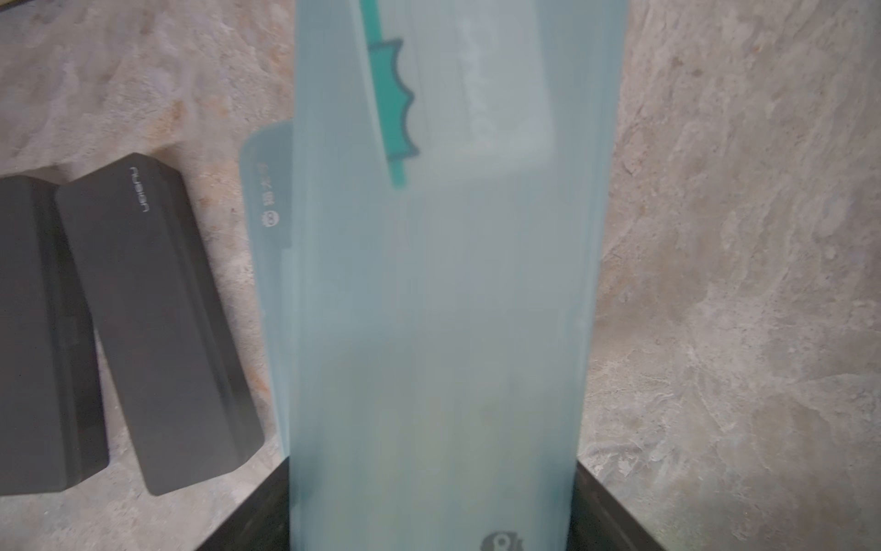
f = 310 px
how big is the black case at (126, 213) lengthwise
199 mm

